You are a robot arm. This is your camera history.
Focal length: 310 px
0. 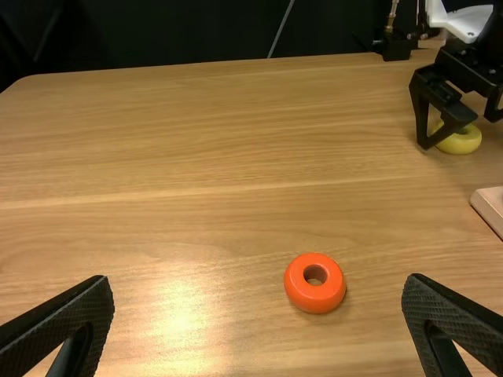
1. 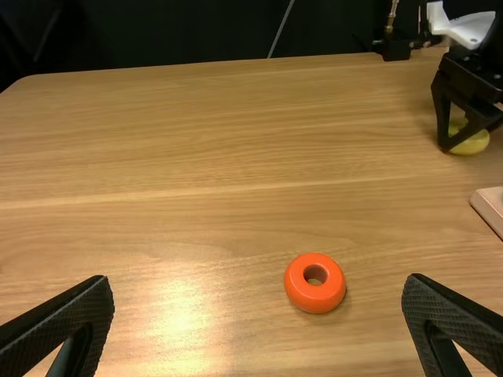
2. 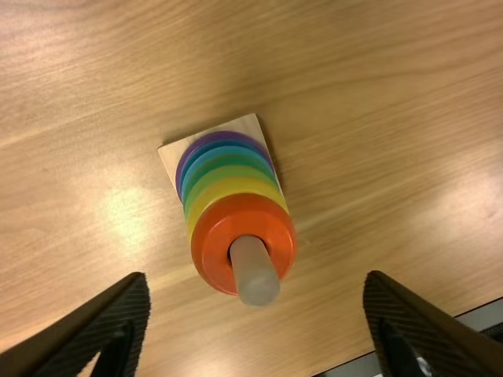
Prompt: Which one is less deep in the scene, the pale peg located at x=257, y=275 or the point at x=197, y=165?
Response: The pale peg located at x=257, y=275 sits closer.

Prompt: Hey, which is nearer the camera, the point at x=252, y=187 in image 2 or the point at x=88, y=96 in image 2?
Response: The point at x=252, y=187 in image 2 is in front.

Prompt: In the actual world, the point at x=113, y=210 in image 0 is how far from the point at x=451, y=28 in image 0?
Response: Estimated: 37.3 cm.

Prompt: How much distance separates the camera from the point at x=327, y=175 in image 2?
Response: Looks like 29.2 cm.

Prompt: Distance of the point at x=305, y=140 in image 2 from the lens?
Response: About 28.0 cm.

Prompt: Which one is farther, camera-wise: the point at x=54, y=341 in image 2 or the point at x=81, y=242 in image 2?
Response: The point at x=81, y=242 in image 2 is farther.

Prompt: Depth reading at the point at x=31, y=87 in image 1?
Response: It's 52.5 cm away.

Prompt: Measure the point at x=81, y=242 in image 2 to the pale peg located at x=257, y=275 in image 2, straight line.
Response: 22.4 cm or so.

